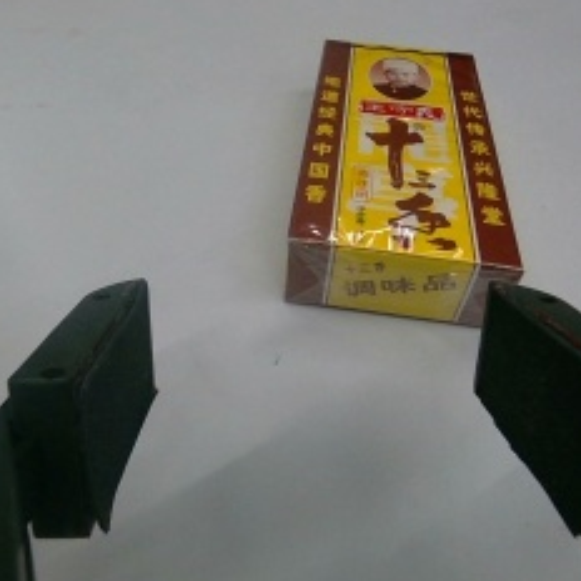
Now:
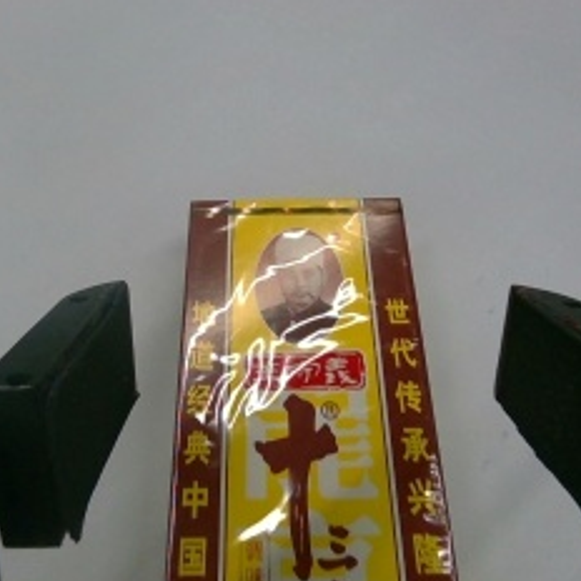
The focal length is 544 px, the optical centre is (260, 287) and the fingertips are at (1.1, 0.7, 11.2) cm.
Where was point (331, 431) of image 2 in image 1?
[419, 135]
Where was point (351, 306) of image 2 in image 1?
[436, 90]
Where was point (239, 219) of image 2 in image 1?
[359, 49]
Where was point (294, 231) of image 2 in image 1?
[397, 57]
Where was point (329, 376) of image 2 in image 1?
[419, 114]
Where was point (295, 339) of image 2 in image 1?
[396, 97]
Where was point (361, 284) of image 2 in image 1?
[443, 82]
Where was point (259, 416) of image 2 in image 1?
[369, 123]
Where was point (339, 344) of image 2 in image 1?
[427, 103]
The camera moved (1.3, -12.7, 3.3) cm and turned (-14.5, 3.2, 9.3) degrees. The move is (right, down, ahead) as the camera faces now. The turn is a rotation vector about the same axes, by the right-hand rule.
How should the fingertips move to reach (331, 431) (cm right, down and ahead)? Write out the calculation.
Match in image 1: (419, 135)
Lens distortion: small
Without the rotation = (419, 135) rotated by (14.5, -3.2, -9.3) degrees = (362, -49)
Parallax in y = -49 - 431 = -480 px
Pixels from centre = -49 - 287 = -336 px
Depth = (focal length * move down - pixels from centre * move ahead) / parallax = (544 * (-12.7) - (-336) * 3.3) / (-480) = (-6908.8 - (-1108.8)) / (-480) = -5800 / (-480) = 12.1 cm
Right of the camera = (x - centre x) * depth / focal length = (331 - 260) * 12.1 / 544 = 1.6 cm
Down from the camera = (y - centre y) * depth / focal length = (431 - 287) * 12.1 / 544 = 3.2 cm
Offset = (right, down, depth) - fingertips = (1.6, 3.2, 12.1) - (1.1, 0.7, 11.2) = (0.5, 2.5, 0.9) cm
Between the fingers? no
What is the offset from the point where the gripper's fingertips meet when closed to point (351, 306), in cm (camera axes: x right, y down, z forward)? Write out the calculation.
Match in image 1: (436, 90)
Lens distortion: small
Without the rotation = (436, 90) rotated by (14.5, -3.2, -9.3) degrees = (375, -109)
Parallax in y = -109 - 306 = -415 px
Pixels from centre = -109 - 287 = -396 px
Depth = (focal length * move down - pixels from centre * move ahead) / parallax = (544 * (-12.7) - (-396) * 3.3) / (-415) = (-6908.8 - (-1306.8)) / (-415) = -5602 / (-415) = 13.5 cm
Right of the camera = (x - centre x) * depth / focal length = (351 - 260) * 13.5 / 544 = 2.3 cm
Down from the camera = (y - centre y) * depth / focal length = (306 - 287) * 13.5 / 544 = 0.5 cm
Offset = (right, down, depth) - fingertips = (2.3, 0.5, 13.5) - (1.1, 0.7, 11.2) = (1.2, -0.2, 2.3) cm
Between the fingers? no
